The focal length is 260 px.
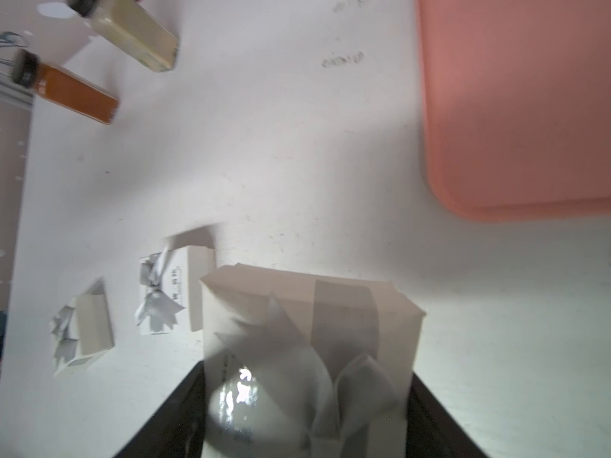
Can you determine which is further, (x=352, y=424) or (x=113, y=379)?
(x=113, y=379)

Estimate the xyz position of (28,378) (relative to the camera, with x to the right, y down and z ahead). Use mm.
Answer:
(-473, 237, 432)

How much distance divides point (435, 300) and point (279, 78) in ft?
0.783

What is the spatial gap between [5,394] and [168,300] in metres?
0.523

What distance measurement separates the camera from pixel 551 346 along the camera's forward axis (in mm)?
154

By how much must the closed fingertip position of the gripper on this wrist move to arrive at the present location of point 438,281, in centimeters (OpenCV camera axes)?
(9.4, -1.5, 8.6)

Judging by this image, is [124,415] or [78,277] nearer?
[124,415]

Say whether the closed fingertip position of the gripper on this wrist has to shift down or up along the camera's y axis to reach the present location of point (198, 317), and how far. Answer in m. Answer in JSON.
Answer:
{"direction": "down", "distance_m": 0.028}

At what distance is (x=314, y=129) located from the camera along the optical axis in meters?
0.239

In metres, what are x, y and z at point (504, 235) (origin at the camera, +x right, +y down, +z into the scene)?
(0.128, 0.004, 0.168)

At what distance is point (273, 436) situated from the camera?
0.243 ft

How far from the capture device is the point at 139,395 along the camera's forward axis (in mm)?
305

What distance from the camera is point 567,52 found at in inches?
6.37

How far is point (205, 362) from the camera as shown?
82 millimetres

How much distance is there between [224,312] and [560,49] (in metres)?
0.241

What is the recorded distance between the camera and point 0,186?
550mm

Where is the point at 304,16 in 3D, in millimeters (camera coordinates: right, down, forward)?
(-1, -201, 258)

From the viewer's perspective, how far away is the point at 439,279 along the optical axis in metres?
0.182

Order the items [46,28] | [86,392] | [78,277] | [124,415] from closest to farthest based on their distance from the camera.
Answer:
[124,415] → [86,392] → [78,277] → [46,28]

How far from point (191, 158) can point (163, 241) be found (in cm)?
10.1

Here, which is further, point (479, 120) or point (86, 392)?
point (86, 392)

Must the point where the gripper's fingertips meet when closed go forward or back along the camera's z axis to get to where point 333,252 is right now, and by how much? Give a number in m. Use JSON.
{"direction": "forward", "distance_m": 0.122}

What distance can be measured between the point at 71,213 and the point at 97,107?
177mm

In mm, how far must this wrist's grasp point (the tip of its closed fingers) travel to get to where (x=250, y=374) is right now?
27

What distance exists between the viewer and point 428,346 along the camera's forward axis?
181mm

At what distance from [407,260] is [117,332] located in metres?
0.371

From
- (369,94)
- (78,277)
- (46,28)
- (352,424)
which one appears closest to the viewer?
(352,424)
